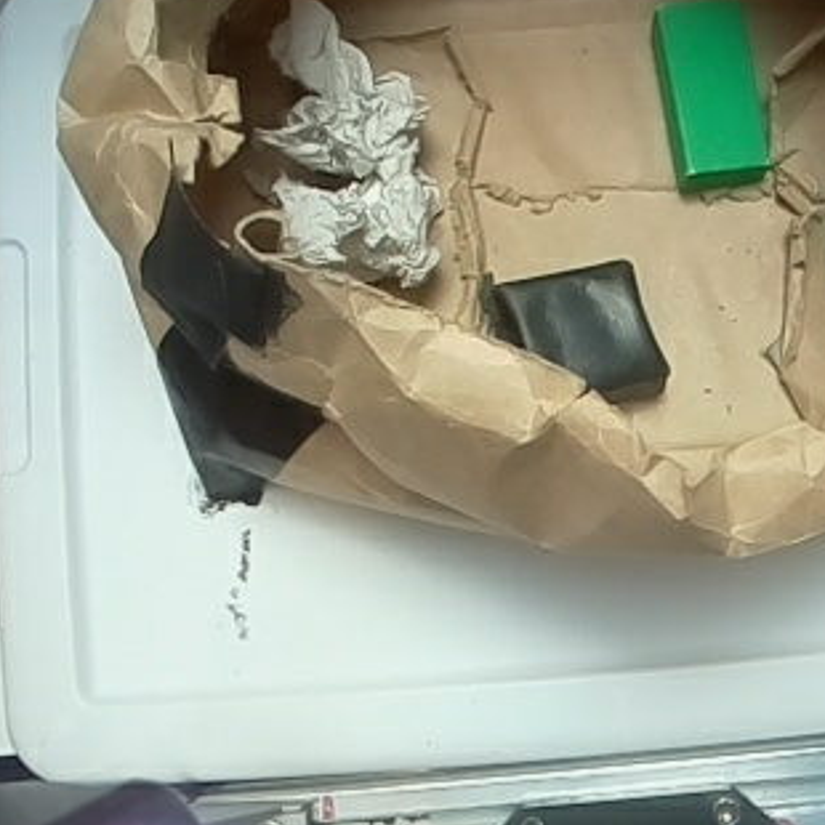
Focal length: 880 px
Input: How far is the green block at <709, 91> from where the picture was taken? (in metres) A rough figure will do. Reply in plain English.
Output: Looking through the camera, the green block at <709, 91> is about 0.29 m away.
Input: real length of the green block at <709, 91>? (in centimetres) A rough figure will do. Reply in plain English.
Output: In real life, the green block at <709, 91> is about 7 cm long.
